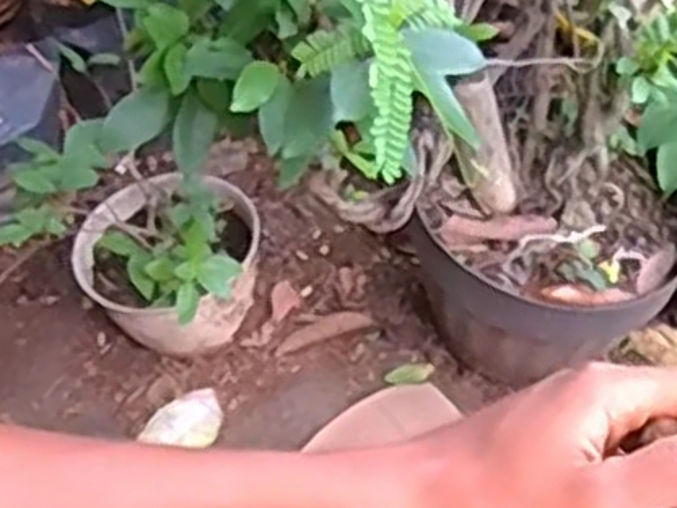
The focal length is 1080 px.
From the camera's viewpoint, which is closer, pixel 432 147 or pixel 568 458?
pixel 568 458

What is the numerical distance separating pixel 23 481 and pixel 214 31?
334mm

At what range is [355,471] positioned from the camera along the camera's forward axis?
0.340 metres

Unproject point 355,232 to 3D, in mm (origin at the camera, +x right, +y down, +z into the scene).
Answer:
(16, -21, 1018)

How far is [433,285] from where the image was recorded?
0.876m

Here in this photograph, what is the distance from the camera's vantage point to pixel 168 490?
32.7 centimetres

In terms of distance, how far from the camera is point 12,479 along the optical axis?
316 mm

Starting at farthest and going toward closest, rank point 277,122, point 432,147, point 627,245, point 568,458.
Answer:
point 627,245 → point 432,147 → point 277,122 → point 568,458

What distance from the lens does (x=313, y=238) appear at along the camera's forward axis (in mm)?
1010

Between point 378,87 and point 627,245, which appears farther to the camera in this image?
point 627,245

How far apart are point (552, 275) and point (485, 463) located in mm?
515

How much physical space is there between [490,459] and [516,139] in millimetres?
570

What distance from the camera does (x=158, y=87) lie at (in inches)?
23.29

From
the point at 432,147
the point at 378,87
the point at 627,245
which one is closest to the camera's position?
the point at 378,87

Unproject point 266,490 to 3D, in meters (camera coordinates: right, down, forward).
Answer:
(-0.022, 0.072, 0.333)

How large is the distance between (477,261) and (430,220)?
2.02 inches

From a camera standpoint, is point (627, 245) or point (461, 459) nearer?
point (461, 459)

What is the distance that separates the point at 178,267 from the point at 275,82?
23.9cm

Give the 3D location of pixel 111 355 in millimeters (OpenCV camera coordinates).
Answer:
(-194, 87, 940)

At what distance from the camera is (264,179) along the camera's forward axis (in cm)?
106.4

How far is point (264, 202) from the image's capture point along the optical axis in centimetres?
105.1

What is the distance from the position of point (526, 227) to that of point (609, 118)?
0.355 feet

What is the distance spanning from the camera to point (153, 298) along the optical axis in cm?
81.2
